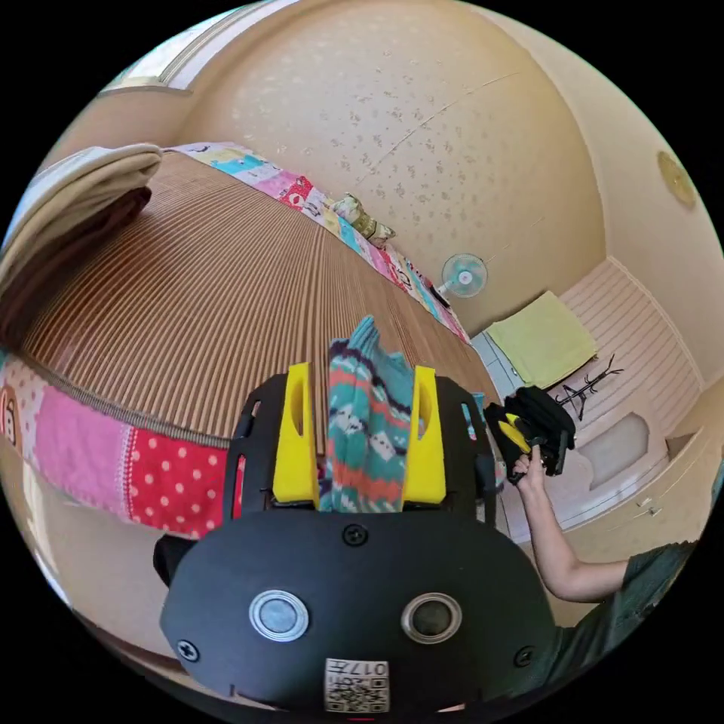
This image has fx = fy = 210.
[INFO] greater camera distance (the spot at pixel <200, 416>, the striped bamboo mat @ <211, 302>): The striped bamboo mat @ <211, 302>
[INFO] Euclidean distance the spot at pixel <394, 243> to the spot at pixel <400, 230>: 0.16 m
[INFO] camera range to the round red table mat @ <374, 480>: Round red table mat not visible
